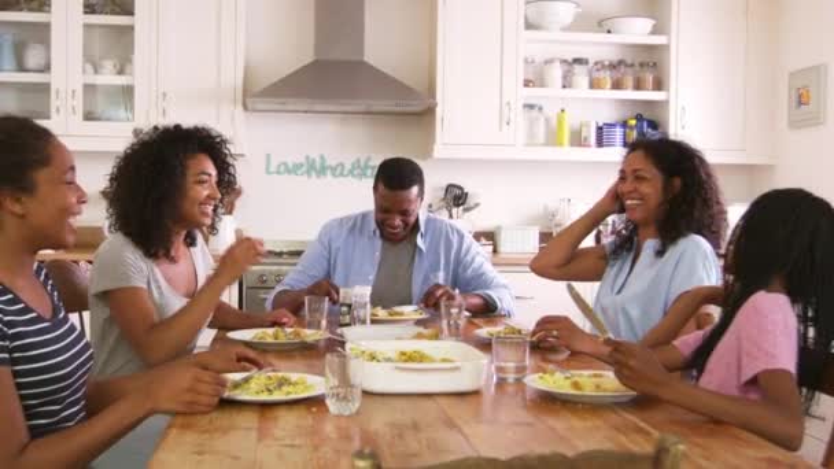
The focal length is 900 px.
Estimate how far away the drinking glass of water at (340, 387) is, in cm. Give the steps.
Edge pixels: (342, 351), (344, 415)
True size ≈ 10.5 cm
Apparent size = √((344 − 342)² + (415 − 351)²) = 64 px
Depth = focal length × true size / apparent size = 900 × 10.5 / 64 = 147.7 cm
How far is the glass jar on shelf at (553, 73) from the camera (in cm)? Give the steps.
Edge pixels: (552, 58), (552, 88)
True size ≈ 15.3 cm
Apparent size = 88 − 58 = 30 px
Depth = focal length × true size / apparent size = 900 × 15.3 / 30 = 459.0 cm
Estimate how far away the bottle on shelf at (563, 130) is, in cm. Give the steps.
Edge pixels: (563, 108), (563, 147)
True size ≈ 20.5 cm
Apparent size = 147 − 108 = 39 px
Depth = focal length × true size / apparent size = 900 × 20.5 / 39 = 473.1 cm
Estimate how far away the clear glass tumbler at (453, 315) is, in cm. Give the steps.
Edge pixels: (451, 291), (454, 340)
True size ≈ 11.9 cm
Apparent size = √((454 − 451)² + (340 − 291)²) = 49 px
Depth = focal length × true size / apparent size = 900 × 11.9 / 49 = 218.6 cm
